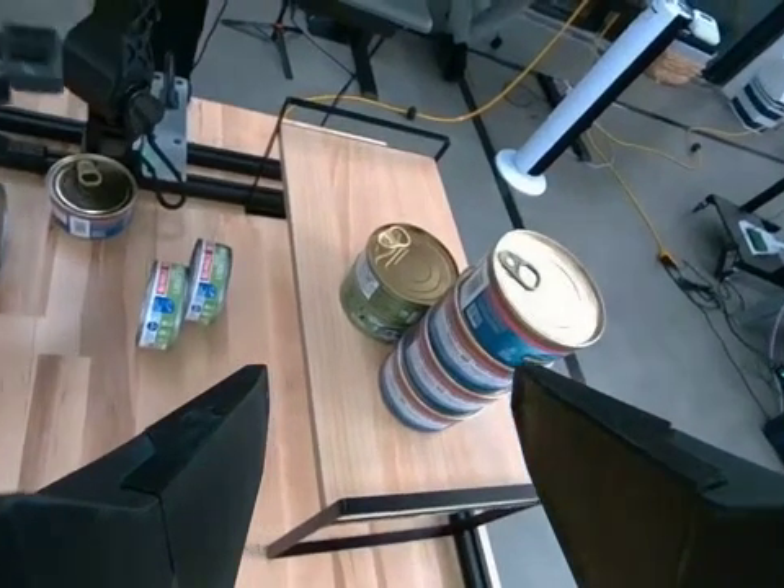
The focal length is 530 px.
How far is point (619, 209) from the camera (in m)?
2.89
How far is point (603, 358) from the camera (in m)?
2.17
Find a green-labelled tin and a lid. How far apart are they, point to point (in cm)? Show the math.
Green-labelled tin: at (213, 253), depth ≈ 51.6 cm
Lid: at (412, 262), depth ≈ 44.4 cm
Gap across the image ≈ 18.6 cm
Depth gap = 51.6 - 44.4 = 7.2 cm
Straight-line distance = sqrt(gap across the image^2 + depth gap^2) = sqrt(18.6^2 + 7.2^2) = 19.9 cm
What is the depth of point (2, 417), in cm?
44.4
